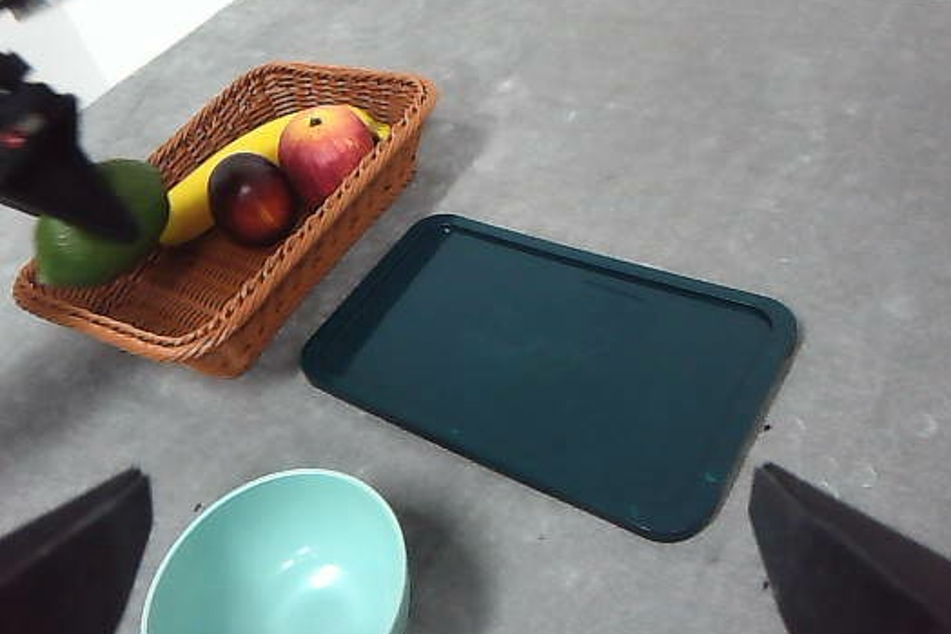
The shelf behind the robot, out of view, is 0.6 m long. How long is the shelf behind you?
0.6 m
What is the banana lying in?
The banana is lying in a brown wicker basket.
Give me the in-plane correction for aiming the gripper at the bowl near <276, 604>. Give it in cm.
left by 8.4 / down by 21.1
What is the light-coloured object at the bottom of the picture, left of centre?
It is a mint-green bowl.
Estimate how much forward motion is left before the fingertips draw even with the bowl near <276, 604>. Give it in cm. Digits only.
21.3
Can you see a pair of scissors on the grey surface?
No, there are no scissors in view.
